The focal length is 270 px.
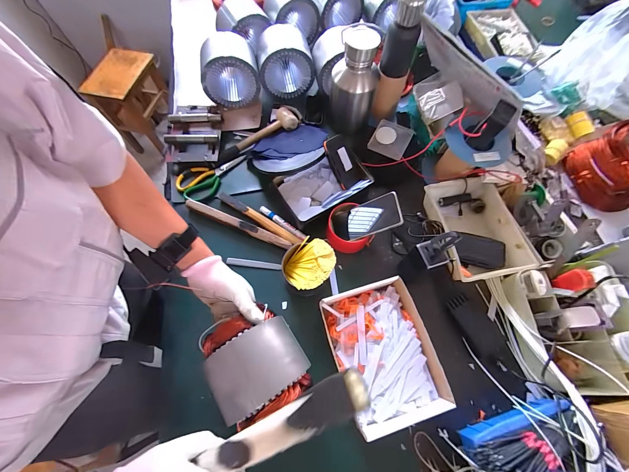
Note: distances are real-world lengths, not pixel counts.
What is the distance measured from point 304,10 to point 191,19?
0.543 meters

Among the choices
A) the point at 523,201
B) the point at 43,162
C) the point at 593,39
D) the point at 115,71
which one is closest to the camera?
the point at 43,162

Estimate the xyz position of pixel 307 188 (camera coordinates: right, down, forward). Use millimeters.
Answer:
(-17, -118, 662)

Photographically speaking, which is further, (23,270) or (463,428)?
(463,428)

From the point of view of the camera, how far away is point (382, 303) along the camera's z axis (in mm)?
543

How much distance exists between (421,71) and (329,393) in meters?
0.917

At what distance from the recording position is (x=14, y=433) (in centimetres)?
25.3

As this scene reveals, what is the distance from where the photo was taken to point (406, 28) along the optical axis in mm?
596

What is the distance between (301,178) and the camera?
0.675 m

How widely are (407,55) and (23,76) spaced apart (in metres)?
0.711

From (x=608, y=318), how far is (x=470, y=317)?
0.226 meters

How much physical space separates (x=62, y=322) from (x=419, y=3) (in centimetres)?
79.0

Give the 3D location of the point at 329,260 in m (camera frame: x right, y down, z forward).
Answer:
(0.029, 0.049, 0.530)

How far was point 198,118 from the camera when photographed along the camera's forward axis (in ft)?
2.421

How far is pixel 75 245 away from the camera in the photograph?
0.273m

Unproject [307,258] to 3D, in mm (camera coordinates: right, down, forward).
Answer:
(-14, 45, 554)

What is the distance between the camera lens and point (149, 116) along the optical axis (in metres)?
1.672

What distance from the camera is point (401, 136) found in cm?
73.9

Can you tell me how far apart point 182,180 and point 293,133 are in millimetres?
319

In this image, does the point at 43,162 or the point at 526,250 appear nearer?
the point at 43,162

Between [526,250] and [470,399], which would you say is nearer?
[470,399]

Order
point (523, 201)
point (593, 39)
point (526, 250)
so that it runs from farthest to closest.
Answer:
point (593, 39)
point (523, 201)
point (526, 250)

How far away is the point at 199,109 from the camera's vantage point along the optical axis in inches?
30.06
